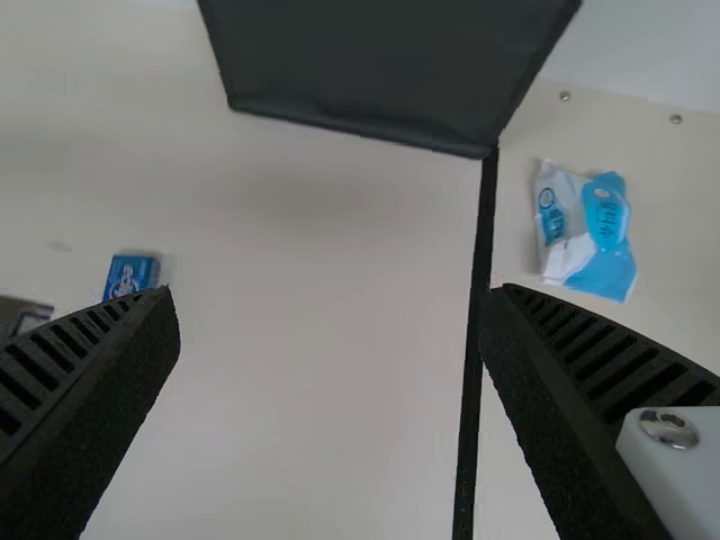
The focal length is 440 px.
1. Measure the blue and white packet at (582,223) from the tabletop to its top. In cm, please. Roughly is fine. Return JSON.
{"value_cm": 7}
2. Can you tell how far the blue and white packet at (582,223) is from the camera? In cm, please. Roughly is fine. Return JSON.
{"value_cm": 42}
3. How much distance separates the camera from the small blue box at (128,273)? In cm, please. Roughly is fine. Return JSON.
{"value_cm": 40}
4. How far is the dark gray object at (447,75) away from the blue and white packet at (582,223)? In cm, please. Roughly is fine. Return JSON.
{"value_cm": 19}
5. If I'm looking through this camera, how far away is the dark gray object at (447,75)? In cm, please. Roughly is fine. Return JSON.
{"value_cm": 40}
